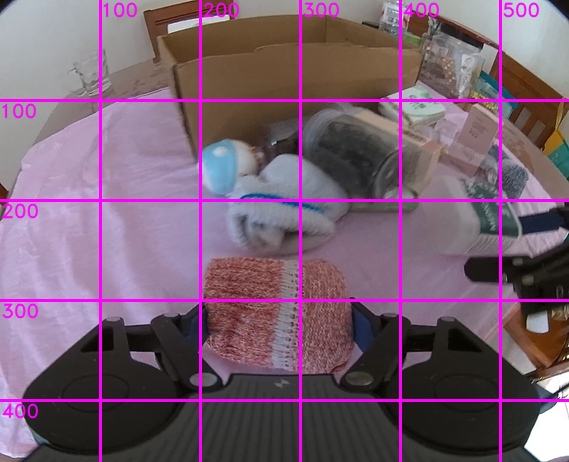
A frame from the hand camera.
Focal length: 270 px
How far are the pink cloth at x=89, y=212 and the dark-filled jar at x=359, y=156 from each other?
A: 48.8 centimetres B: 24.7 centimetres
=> B
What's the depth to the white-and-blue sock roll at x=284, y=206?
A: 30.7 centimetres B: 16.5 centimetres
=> B
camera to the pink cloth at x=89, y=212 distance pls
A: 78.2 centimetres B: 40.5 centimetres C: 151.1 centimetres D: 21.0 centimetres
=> D
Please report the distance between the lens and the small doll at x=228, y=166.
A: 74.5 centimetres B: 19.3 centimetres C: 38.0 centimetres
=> B
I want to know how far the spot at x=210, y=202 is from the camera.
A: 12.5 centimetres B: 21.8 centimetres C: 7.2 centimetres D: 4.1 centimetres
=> B
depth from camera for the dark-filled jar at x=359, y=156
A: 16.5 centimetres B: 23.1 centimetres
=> A
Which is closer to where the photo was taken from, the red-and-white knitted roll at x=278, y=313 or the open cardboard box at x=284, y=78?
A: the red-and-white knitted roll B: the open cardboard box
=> A
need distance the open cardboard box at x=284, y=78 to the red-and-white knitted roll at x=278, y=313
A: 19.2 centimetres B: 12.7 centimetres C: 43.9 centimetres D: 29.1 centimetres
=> A
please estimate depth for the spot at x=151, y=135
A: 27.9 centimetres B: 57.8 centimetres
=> A
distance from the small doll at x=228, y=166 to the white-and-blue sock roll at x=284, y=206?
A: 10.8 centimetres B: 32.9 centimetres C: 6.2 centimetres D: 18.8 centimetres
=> C
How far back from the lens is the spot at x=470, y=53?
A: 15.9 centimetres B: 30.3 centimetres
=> B
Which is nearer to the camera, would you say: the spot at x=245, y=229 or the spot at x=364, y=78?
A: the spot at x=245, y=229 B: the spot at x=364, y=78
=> A
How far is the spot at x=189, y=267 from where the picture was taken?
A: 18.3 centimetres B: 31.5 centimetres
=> A
